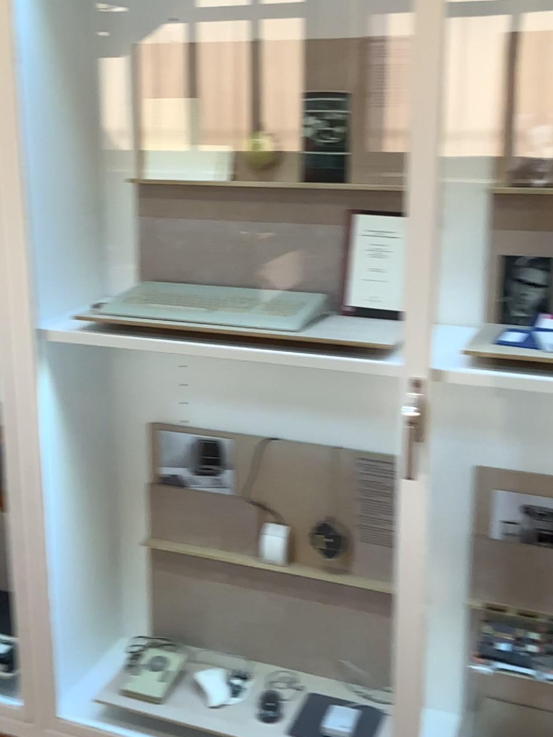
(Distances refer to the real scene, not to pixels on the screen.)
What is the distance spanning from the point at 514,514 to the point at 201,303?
85 cm

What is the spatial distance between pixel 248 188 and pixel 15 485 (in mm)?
864

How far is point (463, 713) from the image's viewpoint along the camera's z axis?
2232 mm

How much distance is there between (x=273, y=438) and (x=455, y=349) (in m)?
0.56

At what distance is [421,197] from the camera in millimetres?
1809

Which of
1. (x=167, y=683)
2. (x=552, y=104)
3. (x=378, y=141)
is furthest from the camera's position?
(x=167, y=683)

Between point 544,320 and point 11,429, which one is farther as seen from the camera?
point 11,429

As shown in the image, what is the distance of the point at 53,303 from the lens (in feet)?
6.83

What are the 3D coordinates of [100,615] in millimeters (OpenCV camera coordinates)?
(-486, 678, 2516)

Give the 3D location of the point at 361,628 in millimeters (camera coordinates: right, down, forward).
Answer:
(209, 633, 2246)

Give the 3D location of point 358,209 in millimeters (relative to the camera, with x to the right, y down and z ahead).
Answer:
(181, -352, 1974)

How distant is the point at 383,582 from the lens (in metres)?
2.17

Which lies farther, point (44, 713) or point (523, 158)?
point (44, 713)

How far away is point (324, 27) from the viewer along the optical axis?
1.93 m

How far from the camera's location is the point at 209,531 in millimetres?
2356

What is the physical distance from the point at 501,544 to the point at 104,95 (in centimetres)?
141

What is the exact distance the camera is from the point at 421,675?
198 centimetres

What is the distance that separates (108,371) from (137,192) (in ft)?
1.54

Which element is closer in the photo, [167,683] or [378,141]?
[378,141]

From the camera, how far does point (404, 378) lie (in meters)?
1.75

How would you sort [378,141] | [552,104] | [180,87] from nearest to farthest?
[552,104]
[378,141]
[180,87]

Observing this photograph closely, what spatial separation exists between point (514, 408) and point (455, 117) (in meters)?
0.65

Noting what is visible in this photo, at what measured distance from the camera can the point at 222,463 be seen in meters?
2.30
